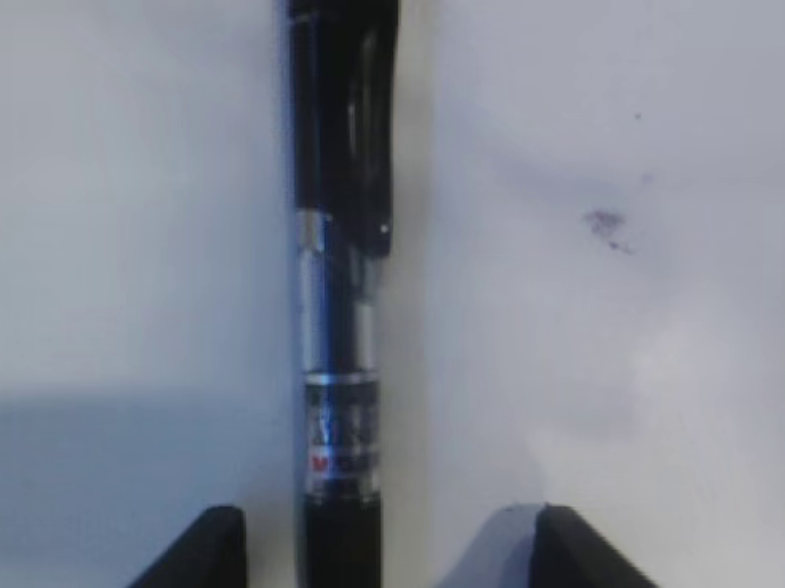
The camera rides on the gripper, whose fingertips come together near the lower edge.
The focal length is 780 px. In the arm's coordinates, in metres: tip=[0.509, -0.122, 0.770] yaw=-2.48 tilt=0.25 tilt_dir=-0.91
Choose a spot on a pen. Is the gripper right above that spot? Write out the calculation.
Pen: at (341, 462)
Where the gripper would land: (387, 565)
Error right in the picture ≈ -0.006 m
Error up in the picture ≈ 0.018 m
Picture right, in the arm's axes = (cos(yaw), sin(yaw)) = (cos(-2.48), sin(-2.48)) = (-0.789, -0.614)
Picture up, in the arm's axes = (-sin(yaw), cos(yaw)) = (0.614, -0.789)
Move = error right · picture right + error up · picture up = -0.006 · (-0.789, -0.614) + 0.018 · (0.614, -0.789) = (0.016, -0.011) m
New position = tip + move = (0.509, -0.122) + (0.016, -0.011) = (0.525, -0.133) m
Distance to move = √(0.016² + (-0.011)²) = 0.019 m
Lined up (within 0.02 m)? 0.019 < 0.02, so yes
